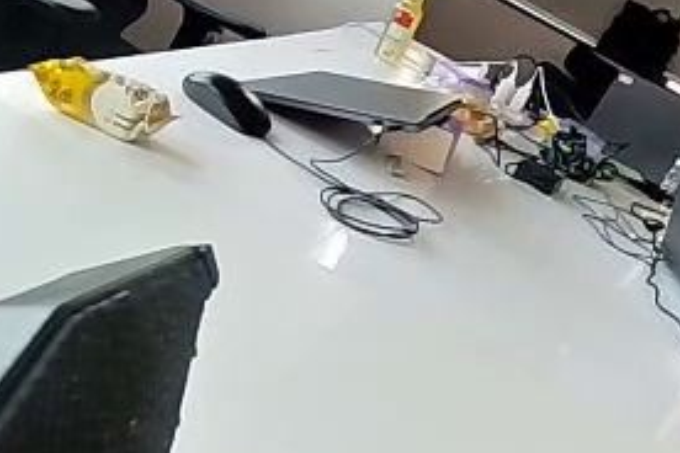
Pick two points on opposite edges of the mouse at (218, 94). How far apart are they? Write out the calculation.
Actual span ≈ 9.9 cm
Opposite edges: (190, 75), (270, 128)
Apparent span = √((270 − 190)² + (128 − 75)²) = 96 px
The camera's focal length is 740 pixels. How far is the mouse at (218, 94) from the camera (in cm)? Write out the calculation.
Depth = focal length × actual span / apparent span = 740 × 9.9 / 96 = 76.3 cm
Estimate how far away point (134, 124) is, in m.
0.594
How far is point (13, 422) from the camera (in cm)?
6.0
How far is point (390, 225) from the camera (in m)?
0.737
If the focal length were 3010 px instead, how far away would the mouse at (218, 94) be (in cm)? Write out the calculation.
Depth = focal length × actual span / apparent span = 3010 × 9.9 / 96 = 310.4 cm
